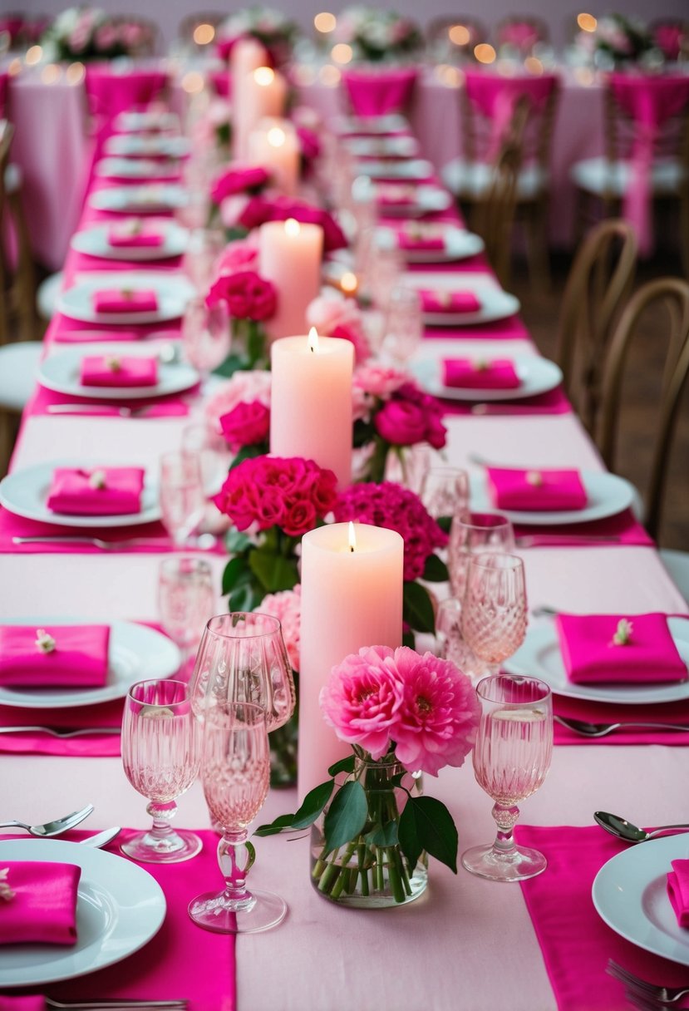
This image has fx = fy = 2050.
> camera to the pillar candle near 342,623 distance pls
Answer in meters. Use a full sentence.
The pillar candle near 342,623 sits 1.61 m from the camera.
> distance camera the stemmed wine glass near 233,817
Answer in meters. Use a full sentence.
The stemmed wine glass near 233,817 appears at a camera distance of 1.56 m.
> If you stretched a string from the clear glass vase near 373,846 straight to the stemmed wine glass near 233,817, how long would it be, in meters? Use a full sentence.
The straight-line distance between the clear glass vase near 373,846 and the stemmed wine glass near 233,817 is 0.12 m.
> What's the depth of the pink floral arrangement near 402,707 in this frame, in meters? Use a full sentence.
Relative to the camera, the pink floral arrangement near 402,707 sits at a depth of 1.54 m.
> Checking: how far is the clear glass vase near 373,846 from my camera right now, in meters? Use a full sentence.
Along the camera's viewing axis, the clear glass vase near 373,846 is 1.60 m out.
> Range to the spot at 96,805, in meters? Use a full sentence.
The distance from the camera to the spot at 96,805 is 1.75 m.
